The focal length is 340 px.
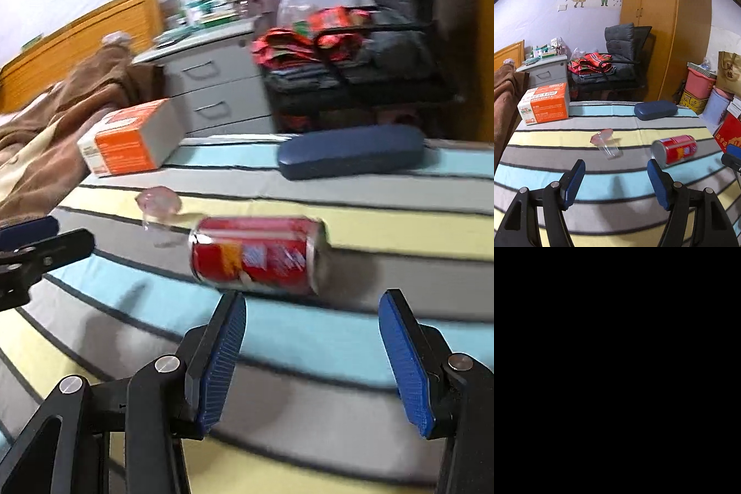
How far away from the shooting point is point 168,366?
0.081 m

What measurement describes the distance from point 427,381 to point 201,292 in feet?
0.667

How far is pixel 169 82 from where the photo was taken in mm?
945

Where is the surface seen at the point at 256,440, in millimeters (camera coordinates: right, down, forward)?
(1, 107, 166)

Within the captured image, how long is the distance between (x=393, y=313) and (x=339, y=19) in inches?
38.24

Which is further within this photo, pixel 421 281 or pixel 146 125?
pixel 146 125

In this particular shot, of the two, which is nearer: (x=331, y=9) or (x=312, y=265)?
(x=312, y=265)

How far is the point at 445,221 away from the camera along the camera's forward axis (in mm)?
231

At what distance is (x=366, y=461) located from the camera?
140mm

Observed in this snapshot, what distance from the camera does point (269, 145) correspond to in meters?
0.390

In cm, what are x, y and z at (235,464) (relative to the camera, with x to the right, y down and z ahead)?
(-1.1, 11.9, 15.9)

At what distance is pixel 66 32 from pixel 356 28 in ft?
4.501

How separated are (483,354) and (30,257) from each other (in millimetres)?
261

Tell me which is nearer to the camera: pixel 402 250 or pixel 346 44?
pixel 402 250

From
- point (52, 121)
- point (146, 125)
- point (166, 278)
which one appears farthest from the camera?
point (52, 121)

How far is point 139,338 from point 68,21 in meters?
1.729

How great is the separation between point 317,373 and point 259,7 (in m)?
1.200

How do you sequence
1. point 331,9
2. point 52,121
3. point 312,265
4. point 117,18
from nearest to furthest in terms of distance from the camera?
point 312,265
point 331,9
point 52,121
point 117,18

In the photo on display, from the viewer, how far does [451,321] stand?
17.6cm

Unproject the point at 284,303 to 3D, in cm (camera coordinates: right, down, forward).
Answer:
(2.5, 3.9, 22.8)

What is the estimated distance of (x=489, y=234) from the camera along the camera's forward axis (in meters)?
0.207

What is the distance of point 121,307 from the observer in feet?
0.881

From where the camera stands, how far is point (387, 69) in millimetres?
652
